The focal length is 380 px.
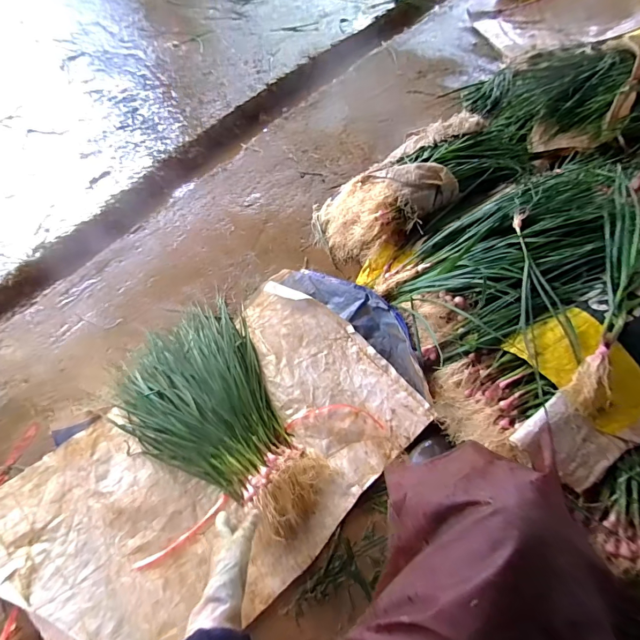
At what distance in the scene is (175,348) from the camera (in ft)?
3.11

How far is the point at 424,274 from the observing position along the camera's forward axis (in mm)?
873

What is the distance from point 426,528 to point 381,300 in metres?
0.56

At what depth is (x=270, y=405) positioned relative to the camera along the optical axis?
0.92m

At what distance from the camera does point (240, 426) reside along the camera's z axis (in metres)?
0.82

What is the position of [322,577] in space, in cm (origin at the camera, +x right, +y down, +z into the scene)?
(0.5, 52.0, 75.9)

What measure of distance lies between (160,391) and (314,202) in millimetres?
799

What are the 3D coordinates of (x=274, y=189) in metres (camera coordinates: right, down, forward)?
(-0.164, -0.472, 1.356)

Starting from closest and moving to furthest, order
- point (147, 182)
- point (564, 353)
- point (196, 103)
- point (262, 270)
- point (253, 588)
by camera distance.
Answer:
point (564, 353) → point (253, 588) → point (262, 270) → point (147, 182) → point (196, 103)

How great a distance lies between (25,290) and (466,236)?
4.532 ft

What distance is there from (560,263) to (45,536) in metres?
1.18

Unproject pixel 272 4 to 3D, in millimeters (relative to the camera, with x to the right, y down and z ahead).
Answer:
(-270, -1794, 2133)

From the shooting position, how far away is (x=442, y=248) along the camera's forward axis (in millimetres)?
901

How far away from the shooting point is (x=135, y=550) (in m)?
0.78

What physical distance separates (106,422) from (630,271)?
113.9 cm

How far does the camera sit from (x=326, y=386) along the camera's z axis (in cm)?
93.2

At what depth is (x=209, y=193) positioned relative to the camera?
137.8cm

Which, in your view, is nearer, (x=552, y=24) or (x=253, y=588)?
(x=253, y=588)

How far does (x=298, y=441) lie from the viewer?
888 mm

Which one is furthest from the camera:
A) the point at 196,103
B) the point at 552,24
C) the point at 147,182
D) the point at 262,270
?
the point at 552,24

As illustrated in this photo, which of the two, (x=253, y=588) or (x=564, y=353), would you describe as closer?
(x=564, y=353)

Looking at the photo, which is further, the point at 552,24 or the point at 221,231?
the point at 552,24

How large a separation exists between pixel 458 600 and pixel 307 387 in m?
0.61
